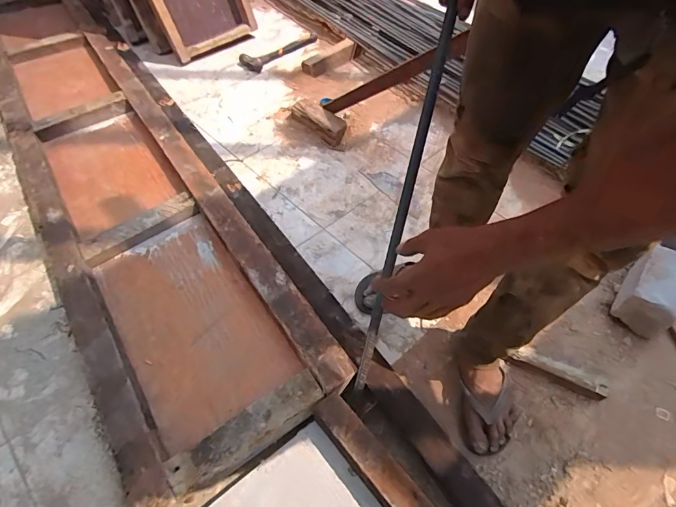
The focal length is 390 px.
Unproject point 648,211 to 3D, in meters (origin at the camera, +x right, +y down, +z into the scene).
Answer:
(0.263, -0.035, 0.326)

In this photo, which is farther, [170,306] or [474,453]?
[170,306]

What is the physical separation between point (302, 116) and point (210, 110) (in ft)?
1.168

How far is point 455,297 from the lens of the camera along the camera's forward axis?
0.443 meters

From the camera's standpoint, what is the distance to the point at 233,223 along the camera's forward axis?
94.8 centimetres

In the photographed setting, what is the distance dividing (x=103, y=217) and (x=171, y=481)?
695mm

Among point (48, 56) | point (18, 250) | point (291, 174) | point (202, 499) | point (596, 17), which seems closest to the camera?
point (596, 17)

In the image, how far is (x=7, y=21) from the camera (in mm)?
1734

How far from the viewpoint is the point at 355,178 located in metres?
1.207

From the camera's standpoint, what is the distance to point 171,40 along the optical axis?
162.8 centimetres

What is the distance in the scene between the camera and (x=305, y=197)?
115.6 centimetres

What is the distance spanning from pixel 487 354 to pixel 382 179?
2.131 ft

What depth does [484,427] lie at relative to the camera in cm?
72.7

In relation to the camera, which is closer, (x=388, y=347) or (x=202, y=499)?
(x=202, y=499)

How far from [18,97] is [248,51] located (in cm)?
86.4

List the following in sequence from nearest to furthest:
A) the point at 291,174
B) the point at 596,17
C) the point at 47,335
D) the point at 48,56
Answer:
the point at 596,17 → the point at 47,335 → the point at 291,174 → the point at 48,56

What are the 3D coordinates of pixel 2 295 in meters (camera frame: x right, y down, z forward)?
(-0.748, 0.095, 0.897)

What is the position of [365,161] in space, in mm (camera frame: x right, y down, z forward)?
(88, -290, 1257)

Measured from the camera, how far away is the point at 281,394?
691 mm

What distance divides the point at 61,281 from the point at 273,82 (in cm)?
106.2

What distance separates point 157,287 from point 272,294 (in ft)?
0.947

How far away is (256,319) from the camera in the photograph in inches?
33.08
